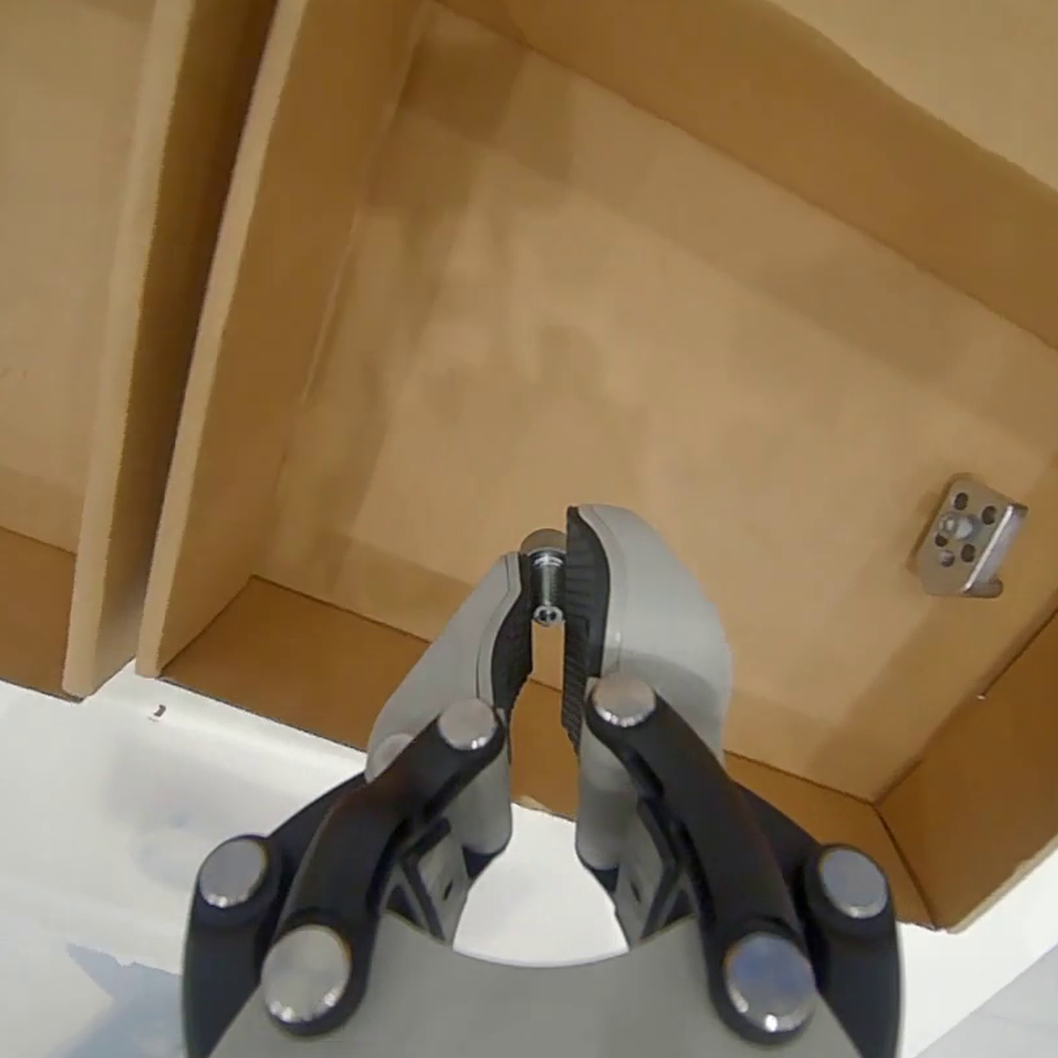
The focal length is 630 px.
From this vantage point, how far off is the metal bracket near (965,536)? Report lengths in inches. 8.7 in
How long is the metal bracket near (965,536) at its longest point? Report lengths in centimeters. 4.0 cm
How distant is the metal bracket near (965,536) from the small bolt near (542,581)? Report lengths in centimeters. 17.6 cm
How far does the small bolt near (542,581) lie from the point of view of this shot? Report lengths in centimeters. 12.6 cm
